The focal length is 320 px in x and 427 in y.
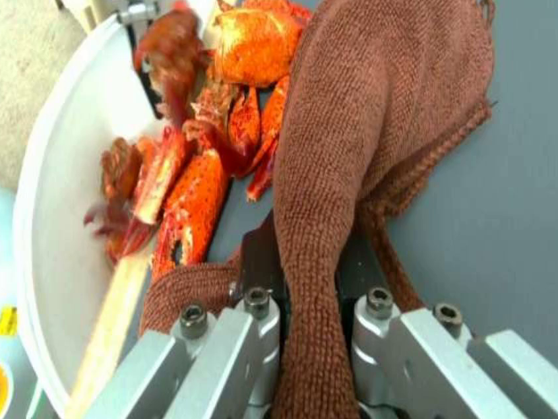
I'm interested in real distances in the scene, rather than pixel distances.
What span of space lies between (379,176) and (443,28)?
0.187ft

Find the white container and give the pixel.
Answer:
(53, 194)

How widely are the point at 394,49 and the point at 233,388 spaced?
0.367ft

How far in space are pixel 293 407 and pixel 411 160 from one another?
0.106 metres

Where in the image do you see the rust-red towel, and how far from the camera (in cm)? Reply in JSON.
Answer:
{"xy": [376, 109], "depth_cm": 11.9}

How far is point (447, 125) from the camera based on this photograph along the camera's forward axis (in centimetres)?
15.8

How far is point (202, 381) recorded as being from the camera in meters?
0.065

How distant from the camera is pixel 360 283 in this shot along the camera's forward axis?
0.325 feet

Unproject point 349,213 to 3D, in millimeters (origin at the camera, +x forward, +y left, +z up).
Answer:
(108, -23, -1)

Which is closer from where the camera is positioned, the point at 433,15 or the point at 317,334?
the point at 317,334

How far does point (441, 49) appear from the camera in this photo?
14.4 centimetres

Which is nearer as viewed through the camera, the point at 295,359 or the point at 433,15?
the point at 295,359

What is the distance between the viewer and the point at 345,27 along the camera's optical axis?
122 millimetres

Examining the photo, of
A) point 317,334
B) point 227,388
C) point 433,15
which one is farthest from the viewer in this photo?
point 433,15

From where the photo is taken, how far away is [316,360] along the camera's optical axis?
8.8 cm

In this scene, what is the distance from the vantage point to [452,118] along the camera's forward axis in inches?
6.25

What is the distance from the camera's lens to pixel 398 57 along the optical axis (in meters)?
0.130

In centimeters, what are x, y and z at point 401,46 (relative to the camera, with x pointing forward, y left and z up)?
(13.1, -4.9, 4.9)

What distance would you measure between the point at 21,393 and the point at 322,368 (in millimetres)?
606
